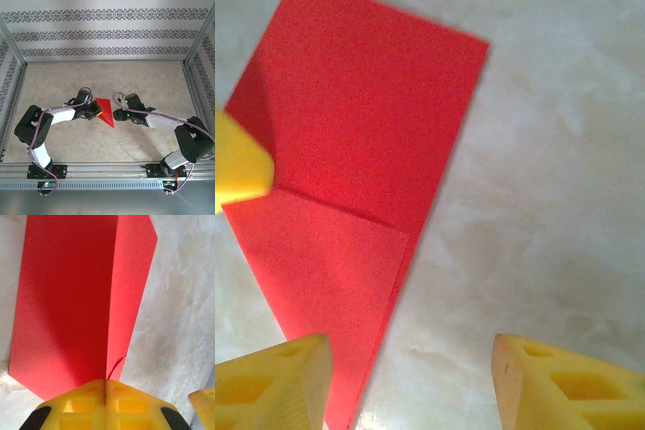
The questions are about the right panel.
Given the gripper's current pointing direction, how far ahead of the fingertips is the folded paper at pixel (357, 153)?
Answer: Around 3.8 in forward.
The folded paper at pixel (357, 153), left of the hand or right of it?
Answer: Left, judging by the image.
